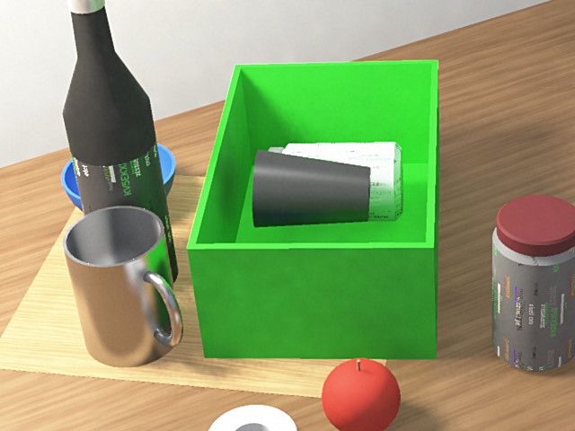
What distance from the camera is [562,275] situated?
1062 millimetres

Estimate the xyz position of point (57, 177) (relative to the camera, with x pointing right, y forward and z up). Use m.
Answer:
(-0.242, 1.426, 0.040)

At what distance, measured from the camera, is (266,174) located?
3.959 feet

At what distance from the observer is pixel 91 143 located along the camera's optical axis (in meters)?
1.146

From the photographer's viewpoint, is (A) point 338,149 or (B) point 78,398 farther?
(A) point 338,149

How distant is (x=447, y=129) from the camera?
143.7 cm

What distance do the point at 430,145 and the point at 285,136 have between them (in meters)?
0.226

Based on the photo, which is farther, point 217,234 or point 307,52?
point 307,52

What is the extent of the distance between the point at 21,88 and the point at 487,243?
2.104 ft

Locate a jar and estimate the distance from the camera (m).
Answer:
(534, 283), 1.064 m

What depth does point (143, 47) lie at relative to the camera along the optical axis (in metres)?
1.663

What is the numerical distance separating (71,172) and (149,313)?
267 mm

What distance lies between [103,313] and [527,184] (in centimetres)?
45.8

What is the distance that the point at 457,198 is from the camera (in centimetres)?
133.4

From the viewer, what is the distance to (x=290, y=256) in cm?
109.7

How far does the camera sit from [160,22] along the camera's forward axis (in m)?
1.655

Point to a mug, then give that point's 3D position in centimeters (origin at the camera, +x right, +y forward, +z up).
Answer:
(123, 293), at (-13.6, 112.4, -6.5)

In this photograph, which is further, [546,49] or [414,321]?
[546,49]

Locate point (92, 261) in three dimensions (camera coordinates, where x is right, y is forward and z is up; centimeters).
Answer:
(-17.2, 119.2, -4.1)
